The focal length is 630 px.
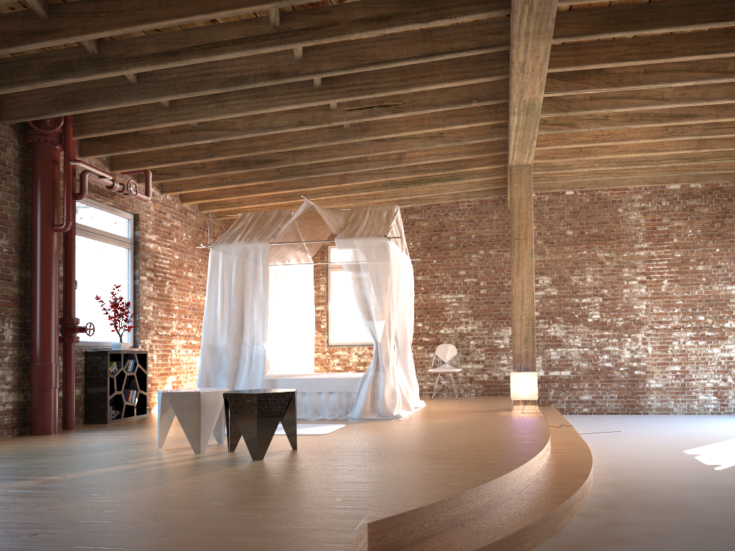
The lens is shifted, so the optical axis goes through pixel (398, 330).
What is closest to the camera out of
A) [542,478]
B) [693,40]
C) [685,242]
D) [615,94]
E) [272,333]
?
[542,478]

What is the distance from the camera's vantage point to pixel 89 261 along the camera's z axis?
763cm

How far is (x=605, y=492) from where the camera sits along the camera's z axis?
474 cm

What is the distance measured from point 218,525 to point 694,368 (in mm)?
9096

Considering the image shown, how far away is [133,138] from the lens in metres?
7.23

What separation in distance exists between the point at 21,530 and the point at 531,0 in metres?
4.28

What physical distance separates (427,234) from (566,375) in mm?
3327

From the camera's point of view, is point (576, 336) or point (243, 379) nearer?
point (243, 379)

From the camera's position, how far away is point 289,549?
8.20ft

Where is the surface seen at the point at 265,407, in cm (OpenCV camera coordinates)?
(-98, 57, 465)

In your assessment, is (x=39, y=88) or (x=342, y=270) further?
(x=342, y=270)

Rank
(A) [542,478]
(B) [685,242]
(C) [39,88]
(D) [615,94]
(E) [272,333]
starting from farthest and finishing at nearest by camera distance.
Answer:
(B) [685,242] → (E) [272,333] → (D) [615,94] → (C) [39,88] → (A) [542,478]

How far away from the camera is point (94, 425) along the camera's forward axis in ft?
23.6

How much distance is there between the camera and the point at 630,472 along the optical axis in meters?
5.48

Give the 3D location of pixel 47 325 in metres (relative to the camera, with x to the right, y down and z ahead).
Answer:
(-3.55, -0.05, 6.38)

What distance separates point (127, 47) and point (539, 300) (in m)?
7.20

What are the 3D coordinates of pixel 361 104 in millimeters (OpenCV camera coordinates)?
(-415, -2430, 6809)

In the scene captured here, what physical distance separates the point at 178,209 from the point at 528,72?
6.12 m

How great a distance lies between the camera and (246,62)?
579cm

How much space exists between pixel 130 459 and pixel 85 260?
3762 mm

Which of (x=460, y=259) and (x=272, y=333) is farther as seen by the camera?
(x=460, y=259)

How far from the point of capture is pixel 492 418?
716 cm

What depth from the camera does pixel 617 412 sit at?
10.3m
